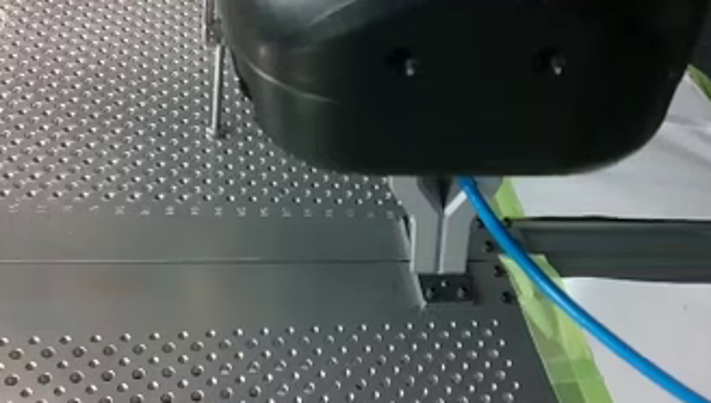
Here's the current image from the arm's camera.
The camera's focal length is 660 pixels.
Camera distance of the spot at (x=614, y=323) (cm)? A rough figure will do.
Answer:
Approx. 60 cm
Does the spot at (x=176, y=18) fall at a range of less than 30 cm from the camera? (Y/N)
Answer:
N
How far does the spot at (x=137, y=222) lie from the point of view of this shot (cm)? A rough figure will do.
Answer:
Approx. 56 cm
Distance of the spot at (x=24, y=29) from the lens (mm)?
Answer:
Approx. 700 mm
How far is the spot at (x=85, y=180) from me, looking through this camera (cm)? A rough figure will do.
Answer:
Approx. 58 cm
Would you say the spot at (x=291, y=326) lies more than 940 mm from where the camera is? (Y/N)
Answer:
N
